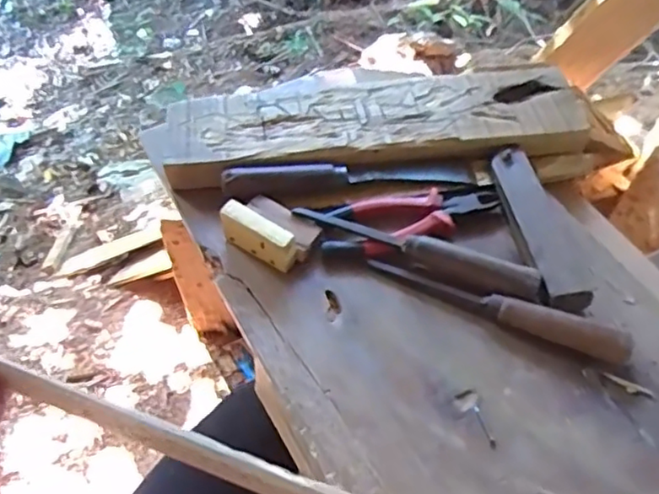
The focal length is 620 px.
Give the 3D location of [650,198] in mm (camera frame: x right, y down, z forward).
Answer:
(446, -68, 900)

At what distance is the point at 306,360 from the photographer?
55.0 cm

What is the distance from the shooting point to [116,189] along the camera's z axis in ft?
9.08

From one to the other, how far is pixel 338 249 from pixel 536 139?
24.9 centimetres

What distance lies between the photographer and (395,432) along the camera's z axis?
51.6cm

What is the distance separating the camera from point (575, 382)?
1.787 feet

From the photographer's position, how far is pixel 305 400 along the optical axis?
1.738ft

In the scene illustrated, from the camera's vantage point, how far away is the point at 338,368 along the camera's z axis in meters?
0.55

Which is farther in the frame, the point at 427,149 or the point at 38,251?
the point at 38,251

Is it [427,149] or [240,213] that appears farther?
[427,149]

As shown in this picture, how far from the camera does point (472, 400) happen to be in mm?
534

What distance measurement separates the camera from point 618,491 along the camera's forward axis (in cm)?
48.9

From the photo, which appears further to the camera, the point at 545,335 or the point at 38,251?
the point at 38,251

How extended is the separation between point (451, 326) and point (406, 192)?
15.9cm

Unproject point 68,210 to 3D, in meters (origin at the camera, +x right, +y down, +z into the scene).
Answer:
(-1.127, -0.159, 2.630)

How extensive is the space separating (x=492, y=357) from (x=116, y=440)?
39.08 inches

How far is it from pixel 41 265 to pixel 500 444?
2.00 meters

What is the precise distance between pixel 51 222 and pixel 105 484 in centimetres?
157.9

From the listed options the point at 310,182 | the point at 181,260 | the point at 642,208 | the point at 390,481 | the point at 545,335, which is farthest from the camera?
the point at 181,260

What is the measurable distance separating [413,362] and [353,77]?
37.3 centimetres

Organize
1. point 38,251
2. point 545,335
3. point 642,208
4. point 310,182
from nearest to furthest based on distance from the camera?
point 545,335 → point 310,182 → point 642,208 → point 38,251

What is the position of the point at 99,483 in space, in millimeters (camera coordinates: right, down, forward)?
(-466, 479, 1235)

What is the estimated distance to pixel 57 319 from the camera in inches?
65.69
